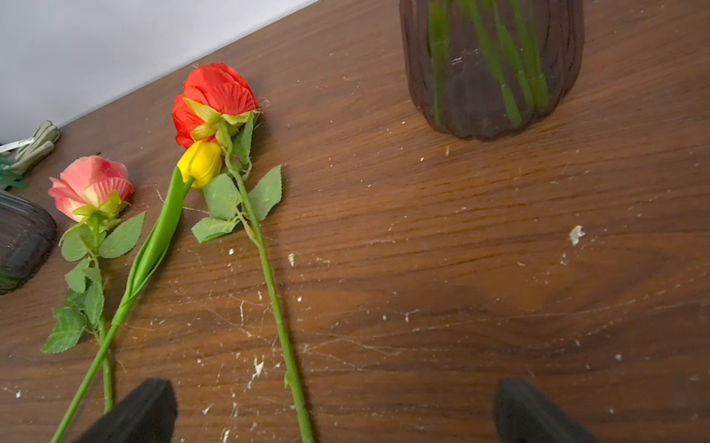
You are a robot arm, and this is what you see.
**If I'm looking through this camera, how far away is the spot at (178, 42)? [centimetres]**
49.5

**distance from camera to the spot at (398, 215)? [centimetres]**
23.3

**What distance separates the spot at (392, 93) from the camera? [centimetres]**
29.7

**i need the depth for the spot at (584, 384)
[centimetres]**
16.1

**How far is the spot at (407, 435) from where the picture was taken? [centimetres]**
17.2

**Let me check the distance from the spot at (584, 384) to the spot at (398, 215). [centimetres]**
11.8

**Which is more close to camera, the spot at (99, 217) or the spot at (686, 104)?**
spot at (686, 104)

**Now find how far the spot at (686, 104) is from the spot at (178, 42). [centimetres]**
57.1

